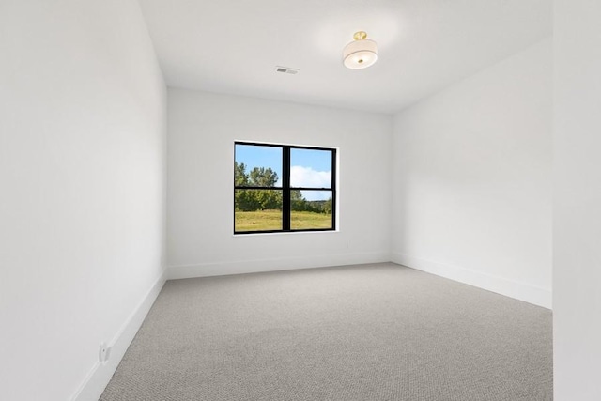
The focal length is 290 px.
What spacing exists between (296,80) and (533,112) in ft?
9.08

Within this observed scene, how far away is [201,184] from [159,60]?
166 cm

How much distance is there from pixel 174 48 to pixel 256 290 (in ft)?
9.52

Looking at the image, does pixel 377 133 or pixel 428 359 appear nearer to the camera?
pixel 428 359

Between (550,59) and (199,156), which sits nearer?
(550,59)

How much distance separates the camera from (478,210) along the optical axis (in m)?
3.72

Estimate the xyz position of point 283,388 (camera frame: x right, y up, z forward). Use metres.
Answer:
(-0.10, -1.07, 1.64)

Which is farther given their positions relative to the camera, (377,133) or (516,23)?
(377,133)

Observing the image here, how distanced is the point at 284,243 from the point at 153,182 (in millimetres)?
2221

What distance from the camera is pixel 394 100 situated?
15.2ft

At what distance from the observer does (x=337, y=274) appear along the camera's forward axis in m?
4.32

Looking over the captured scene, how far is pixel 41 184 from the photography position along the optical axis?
106 centimetres

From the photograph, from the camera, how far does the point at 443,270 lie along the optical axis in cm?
421

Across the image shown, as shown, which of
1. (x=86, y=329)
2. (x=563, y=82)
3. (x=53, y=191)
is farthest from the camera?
(x=86, y=329)

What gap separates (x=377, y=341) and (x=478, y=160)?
2.79 meters

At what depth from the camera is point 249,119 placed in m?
4.49

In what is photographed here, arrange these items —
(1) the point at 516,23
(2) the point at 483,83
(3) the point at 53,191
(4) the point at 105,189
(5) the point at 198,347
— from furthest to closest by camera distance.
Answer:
(2) the point at 483,83 → (1) the point at 516,23 → (5) the point at 198,347 → (4) the point at 105,189 → (3) the point at 53,191

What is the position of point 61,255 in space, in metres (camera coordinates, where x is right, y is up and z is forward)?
(-1.00, -0.23, 1.20)

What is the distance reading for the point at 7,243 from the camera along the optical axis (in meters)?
0.88

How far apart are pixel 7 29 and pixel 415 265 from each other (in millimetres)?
5013

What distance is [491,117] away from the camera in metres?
3.54

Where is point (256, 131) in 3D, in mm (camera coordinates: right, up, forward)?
(-686, 1076, 4523)

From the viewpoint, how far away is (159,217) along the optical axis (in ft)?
11.5
